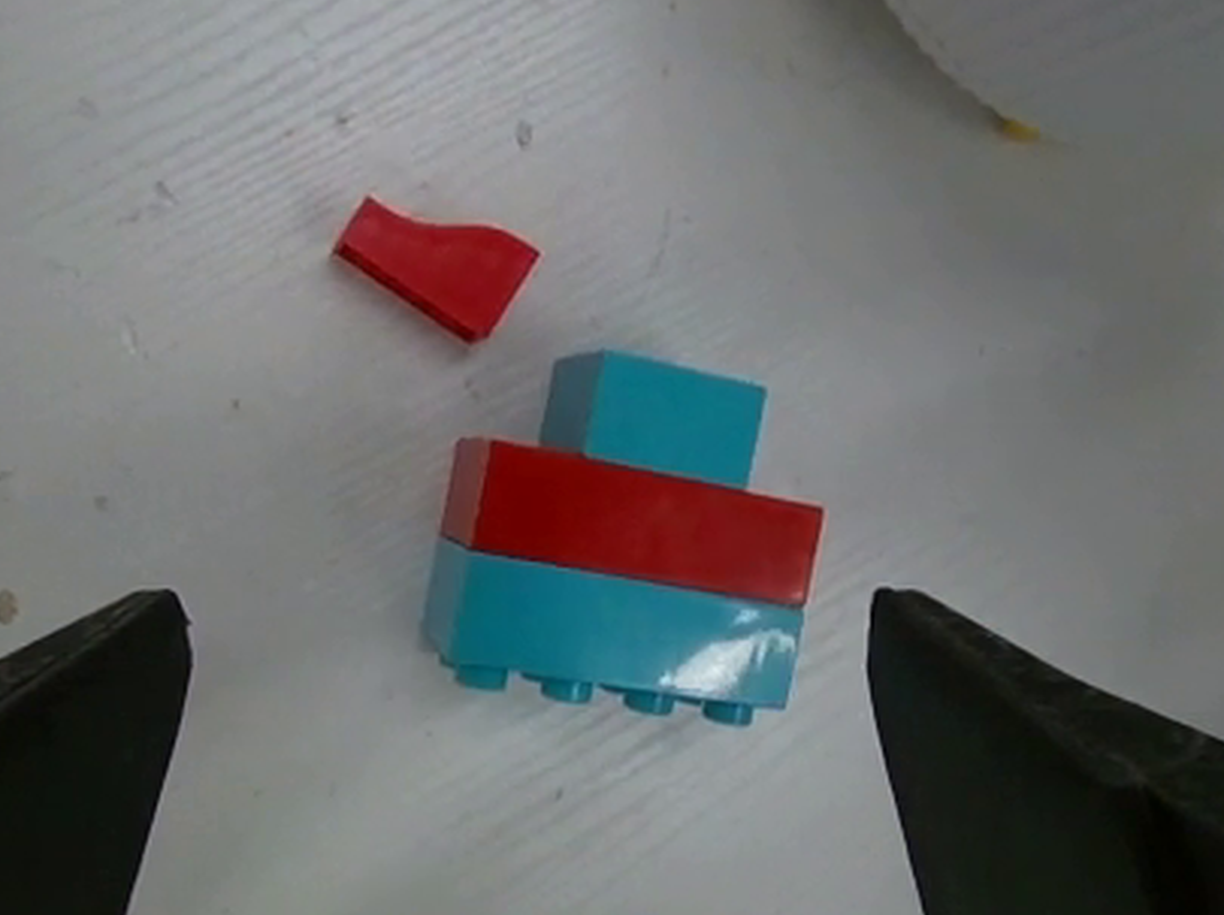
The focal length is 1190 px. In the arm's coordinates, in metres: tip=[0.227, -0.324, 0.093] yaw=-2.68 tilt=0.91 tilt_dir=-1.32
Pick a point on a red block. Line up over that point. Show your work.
Red block: pixel (527, 502)
Spot straight below the gripper: (445, 581)
Gap right in the image ≈ 0.013 m
Gap up in the image ≈ 0.013 m
Image right, in the arm's axes = (cos(yaw), sin(yaw)) = (cos(-2.68), sin(-2.68)) = (-0.895, -0.445)
Image up, in the arm's axes = (-sin(yaw), cos(yaw)) = (0.445, -0.895)
Move = gap right × image right + gap up × image up = 0.013 × (-0.895, -0.445) + 0.013 × (0.445, -0.895) = (-0.006, -0.017) m
Goal = tip + move = (0.227, -0.324) + (-0.006, -0.017) = (0.221, -0.341) m
Length of the move = √((-0.006)² + (-0.017)²) = 0.018 m
Lined up to begin with (within 0.02 m)? 0.018 < 0.02, so yes
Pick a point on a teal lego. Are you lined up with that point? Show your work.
Teal lego: pixel (566, 629)
Spot straight below the gripper: (445, 581)
Gap right in the image ≈ 0.020 m
Gap up in the image ≈ -0.009 m
Image right, in the arm's axes = (cos(yaw), sin(yaw)) = (cos(-2.68), sin(-2.68)) = (-0.895, -0.445)
Image up, in the arm's axes = (-sin(yaw), cos(yaw)) = (0.445, -0.895)
Move = gap right × image right + gap up × image up = 0.020 × (-0.895, -0.445) + (-0.009) × (0.445, -0.895) = (-0.022, -0.001) m
Goal = tip + move = (0.227, -0.324) + (-0.022, -0.001) = (0.205, -0.325) m
Length of the move = √((-0.022)² + (-0.001)²) = 0.022 m
Lined up (within 0.02 m)? 0.022 ≥ 0.02, so no
